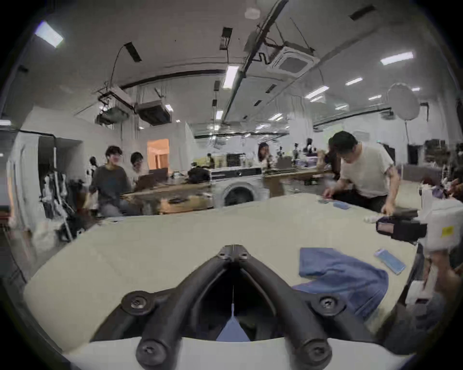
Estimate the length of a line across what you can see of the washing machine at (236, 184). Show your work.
Physical size ≈ 57.6 cm
Edge pixels: (212, 189), (262, 180)
Size in pixels = sqrt((262 - 212)^2 + (189 - 180)^2) = 51 px
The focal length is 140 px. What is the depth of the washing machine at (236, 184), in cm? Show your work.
Distance = focal length * physical size / size in pixels = 140 * 57.6 / 51 = 158.1 cm
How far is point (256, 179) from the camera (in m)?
1.54
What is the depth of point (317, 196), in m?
1.11
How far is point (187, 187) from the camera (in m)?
1.36
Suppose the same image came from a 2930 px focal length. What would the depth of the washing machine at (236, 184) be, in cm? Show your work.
Distance = focal length * physical size / size in pixels = 2930 * 57.6 / 51 = 3309.2 cm
